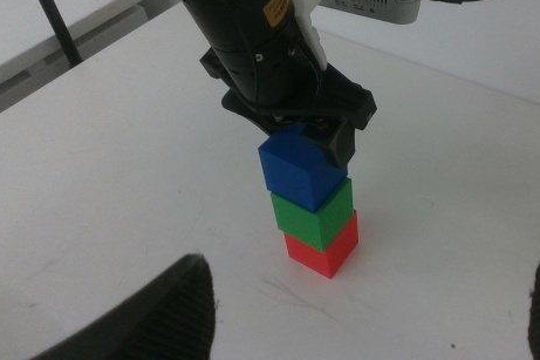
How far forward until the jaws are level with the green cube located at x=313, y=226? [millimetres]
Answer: 291mm
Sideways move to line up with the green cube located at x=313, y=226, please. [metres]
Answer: Left 0.035m
